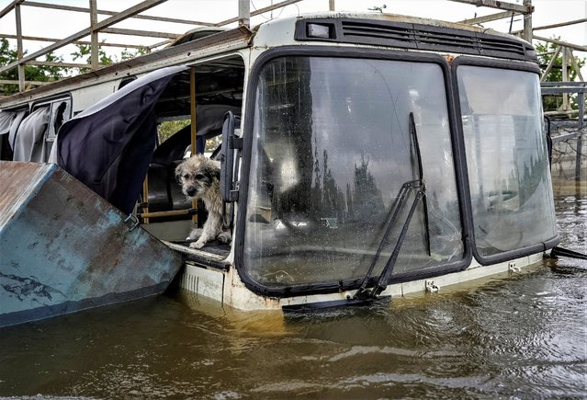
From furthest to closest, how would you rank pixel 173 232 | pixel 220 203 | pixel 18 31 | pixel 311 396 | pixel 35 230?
pixel 18 31
pixel 173 232
pixel 220 203
pixel 35 230
pixel 311 396

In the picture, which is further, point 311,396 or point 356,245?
point 356,245

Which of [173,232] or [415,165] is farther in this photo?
[173,232]

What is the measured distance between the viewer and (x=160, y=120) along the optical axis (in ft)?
23.4

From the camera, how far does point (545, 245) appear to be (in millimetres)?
4957

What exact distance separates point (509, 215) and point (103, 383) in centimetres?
332

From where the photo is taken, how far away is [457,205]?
430 centimetres

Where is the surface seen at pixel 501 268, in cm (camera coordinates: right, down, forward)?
(168, 56, 460)

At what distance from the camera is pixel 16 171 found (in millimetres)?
4074

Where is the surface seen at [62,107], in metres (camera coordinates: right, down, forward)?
(-2.78, -1.12, 6.86)

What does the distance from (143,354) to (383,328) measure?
4.95 ft

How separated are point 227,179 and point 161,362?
1211 mm

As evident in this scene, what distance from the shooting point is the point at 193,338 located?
371cm

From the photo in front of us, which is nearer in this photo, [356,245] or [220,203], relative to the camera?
[356,245]

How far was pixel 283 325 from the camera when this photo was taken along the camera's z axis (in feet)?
12.2

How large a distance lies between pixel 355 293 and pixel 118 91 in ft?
8.28

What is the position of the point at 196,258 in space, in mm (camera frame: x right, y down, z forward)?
(-749, 452, 4367)

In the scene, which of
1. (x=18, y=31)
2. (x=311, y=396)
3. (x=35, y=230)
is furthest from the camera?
(x=18, y=31)

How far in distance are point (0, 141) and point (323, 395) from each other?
767 centimetres

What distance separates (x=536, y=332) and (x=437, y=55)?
2.08 m

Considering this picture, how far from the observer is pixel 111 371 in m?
3.24

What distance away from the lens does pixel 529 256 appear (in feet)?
16.0

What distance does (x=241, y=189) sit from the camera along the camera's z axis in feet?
12.3
